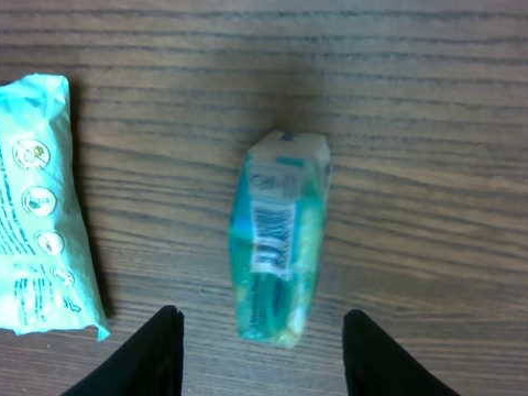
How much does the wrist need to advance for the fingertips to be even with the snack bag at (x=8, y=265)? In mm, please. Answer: 62 millimeters.
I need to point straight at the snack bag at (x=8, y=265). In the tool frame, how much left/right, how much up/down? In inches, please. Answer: Left 4.8 inches; down 1.0 inches.
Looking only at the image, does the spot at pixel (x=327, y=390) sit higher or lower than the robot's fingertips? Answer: Lower.
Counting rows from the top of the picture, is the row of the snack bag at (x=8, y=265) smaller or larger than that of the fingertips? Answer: Smaller.
